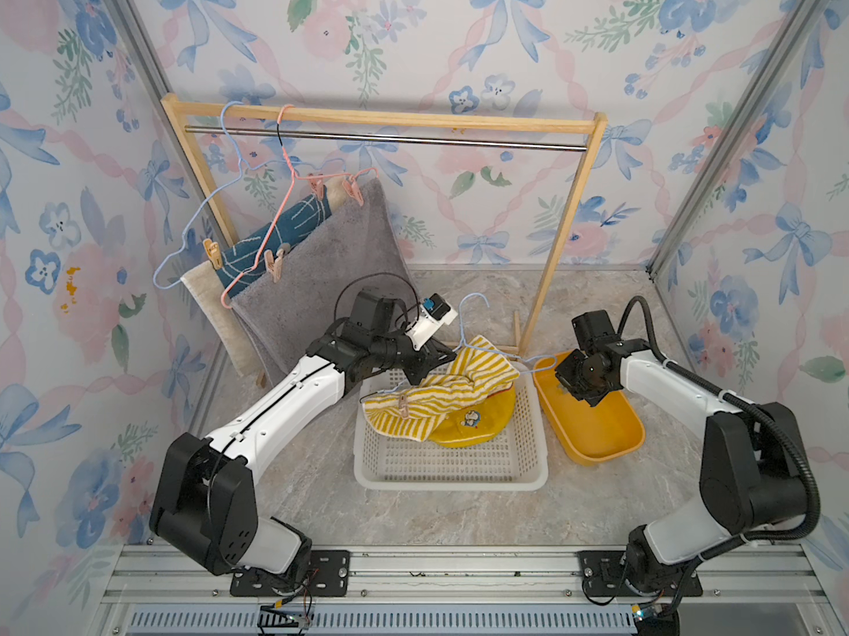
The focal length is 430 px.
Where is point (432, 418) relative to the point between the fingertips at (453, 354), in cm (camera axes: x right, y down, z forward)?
-3.8, 13.4, 7.1
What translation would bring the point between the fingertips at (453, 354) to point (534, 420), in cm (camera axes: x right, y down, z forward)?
16.2, 13.3, 4.9
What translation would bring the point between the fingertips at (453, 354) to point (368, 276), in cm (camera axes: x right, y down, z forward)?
-13.8, -13.2, -13.6
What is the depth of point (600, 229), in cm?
117.4
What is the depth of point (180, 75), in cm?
86.0
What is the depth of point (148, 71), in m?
0.82
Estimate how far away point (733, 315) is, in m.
0.96
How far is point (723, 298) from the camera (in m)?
0.99
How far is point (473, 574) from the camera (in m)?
0.77
